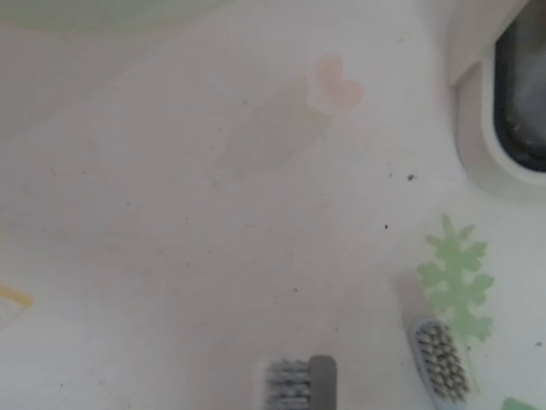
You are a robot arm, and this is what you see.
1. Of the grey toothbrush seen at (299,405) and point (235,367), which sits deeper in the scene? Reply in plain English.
Of the grey toothbrush seen at (299,405) and point (235,367), the more remote from the camera is point (235,367).
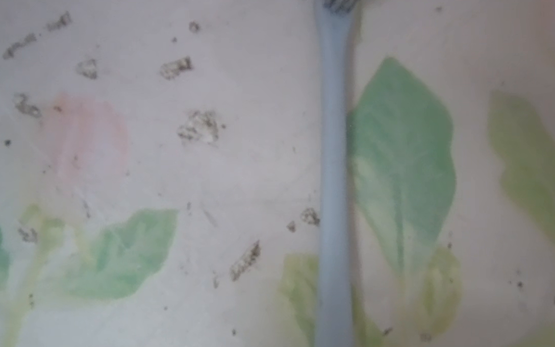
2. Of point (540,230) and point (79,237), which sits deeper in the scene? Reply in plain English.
Of point (540,230) and point (79,237), the more remote from the camera is point (79,237).
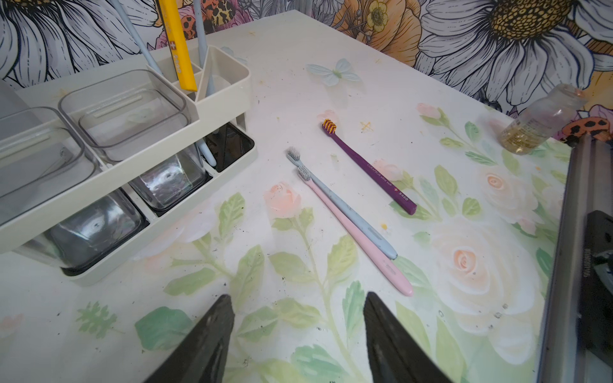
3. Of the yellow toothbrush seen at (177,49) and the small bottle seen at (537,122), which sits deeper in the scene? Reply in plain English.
Of the yellow toothbrush seen at (177,49) and the small bottle seen at (537,122), the more remote from the camera is the small bottle.
